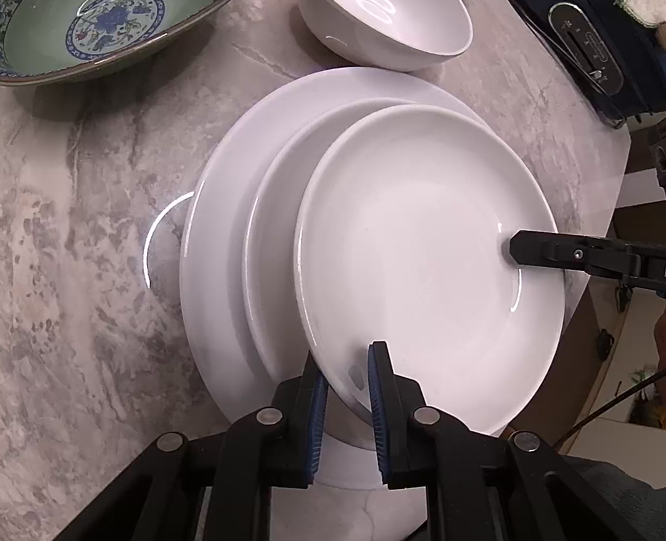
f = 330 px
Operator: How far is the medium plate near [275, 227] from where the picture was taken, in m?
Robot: about 0.128 m
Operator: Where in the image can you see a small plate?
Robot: [413, 248]
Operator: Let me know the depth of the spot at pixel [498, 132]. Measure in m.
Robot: about 0.242 m
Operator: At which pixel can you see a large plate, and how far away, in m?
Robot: [216, 227], 0.119 m
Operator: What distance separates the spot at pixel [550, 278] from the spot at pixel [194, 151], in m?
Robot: about 0.212 m
